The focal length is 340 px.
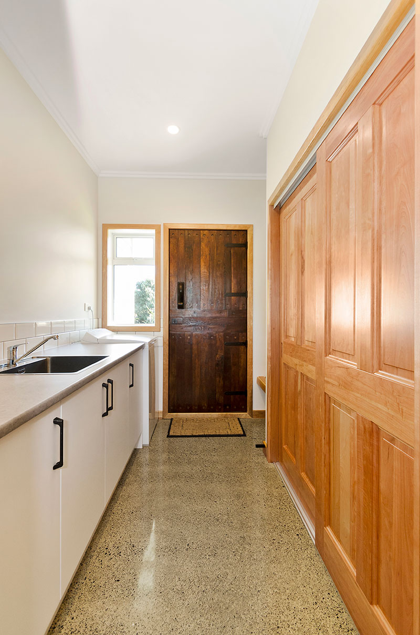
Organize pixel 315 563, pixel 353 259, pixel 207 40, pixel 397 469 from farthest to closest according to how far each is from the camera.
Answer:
1. pixel 207 40
2. pixel 315 563
3. pixel 353 259
4. pixel 397 469

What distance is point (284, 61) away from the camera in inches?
79.1

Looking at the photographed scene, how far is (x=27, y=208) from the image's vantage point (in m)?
2.16

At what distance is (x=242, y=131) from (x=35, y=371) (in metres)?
2.44

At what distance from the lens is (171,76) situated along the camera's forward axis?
84.7 inches

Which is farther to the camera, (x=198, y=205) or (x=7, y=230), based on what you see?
(x=198, y=205)

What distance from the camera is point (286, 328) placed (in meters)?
2.38

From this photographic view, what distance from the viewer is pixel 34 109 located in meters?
2.24

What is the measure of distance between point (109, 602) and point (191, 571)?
358mm

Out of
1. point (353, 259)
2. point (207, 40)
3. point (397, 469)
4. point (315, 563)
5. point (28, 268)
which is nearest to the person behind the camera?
point (397, 469)

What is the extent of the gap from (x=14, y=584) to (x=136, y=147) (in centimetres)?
321

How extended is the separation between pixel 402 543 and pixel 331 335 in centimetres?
78

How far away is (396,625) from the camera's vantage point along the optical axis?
96 centimetres

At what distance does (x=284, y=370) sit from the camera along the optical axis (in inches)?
96.0

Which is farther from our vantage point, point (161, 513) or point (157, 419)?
point (157, 419)

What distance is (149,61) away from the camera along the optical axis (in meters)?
2.02

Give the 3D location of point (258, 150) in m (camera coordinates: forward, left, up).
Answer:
(3.18, -0.46, 1.57)

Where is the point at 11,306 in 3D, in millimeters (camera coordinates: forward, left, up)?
(2043, 1203, 68)

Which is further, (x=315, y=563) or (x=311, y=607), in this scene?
(x=315, y=563)

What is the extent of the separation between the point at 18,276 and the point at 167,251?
6.02ft

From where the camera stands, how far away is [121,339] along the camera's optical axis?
296 centimetres

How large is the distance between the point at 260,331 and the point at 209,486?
1.86 metres

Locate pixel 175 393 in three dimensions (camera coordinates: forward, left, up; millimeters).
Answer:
(3764, 390, -854)
